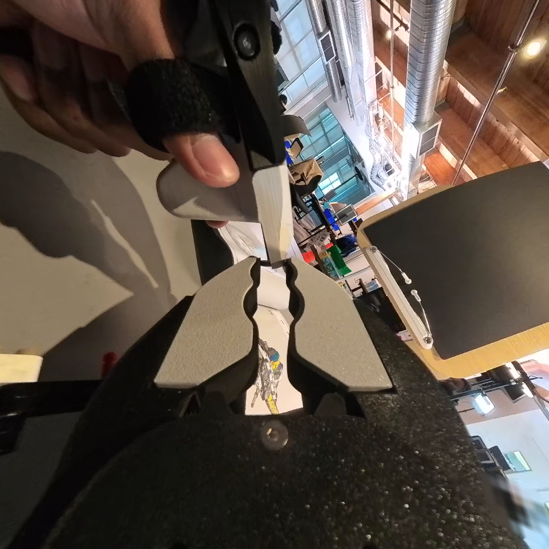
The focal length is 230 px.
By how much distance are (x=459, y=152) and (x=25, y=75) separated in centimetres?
536.5

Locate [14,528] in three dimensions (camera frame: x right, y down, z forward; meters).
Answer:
(-0.086, 0.084, 0.076)

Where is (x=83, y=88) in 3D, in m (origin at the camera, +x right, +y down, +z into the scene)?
(-0.079, -0.077, 0.096)

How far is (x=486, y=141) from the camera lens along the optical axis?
3.73 m

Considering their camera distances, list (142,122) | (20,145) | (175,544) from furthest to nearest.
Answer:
(20,145) > (142,122) > (175,544)

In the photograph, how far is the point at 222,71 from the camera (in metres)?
0.08

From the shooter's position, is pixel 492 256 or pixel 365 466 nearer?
pixel 365 466

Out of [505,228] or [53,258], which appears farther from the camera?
[505,228]

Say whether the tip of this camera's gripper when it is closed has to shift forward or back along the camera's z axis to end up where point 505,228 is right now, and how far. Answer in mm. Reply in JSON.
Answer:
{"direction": "forward", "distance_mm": 303}

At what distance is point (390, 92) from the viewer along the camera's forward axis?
4.68 m

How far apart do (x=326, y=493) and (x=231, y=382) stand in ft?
0.12

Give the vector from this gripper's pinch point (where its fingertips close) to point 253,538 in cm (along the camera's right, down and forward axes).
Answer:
(-0.3, 5.1, -10.7)

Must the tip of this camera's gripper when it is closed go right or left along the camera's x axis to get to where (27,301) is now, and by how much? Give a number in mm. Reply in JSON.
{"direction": "left", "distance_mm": 114}

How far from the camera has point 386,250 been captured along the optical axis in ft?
1.55

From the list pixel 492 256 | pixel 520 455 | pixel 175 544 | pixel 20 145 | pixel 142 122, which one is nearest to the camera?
pixel 175 544

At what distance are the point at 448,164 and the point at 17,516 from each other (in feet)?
21.89

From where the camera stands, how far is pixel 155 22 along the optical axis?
6.9 centimetres

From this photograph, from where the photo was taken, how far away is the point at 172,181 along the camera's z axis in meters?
0.10

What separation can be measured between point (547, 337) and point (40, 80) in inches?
24.98

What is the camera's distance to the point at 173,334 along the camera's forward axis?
77 millimetres

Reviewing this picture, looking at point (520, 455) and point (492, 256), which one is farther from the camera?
point (520, 455)

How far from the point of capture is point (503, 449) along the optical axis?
421.8 cm

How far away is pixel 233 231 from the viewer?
273 millimetres

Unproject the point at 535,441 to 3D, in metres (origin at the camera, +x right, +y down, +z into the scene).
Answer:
(4.605, 2.952, 4.061)

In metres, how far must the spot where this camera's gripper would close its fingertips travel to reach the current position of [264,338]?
0.12

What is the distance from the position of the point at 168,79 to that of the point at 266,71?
0.03 m

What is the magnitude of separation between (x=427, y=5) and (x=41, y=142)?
361.9 centimetres
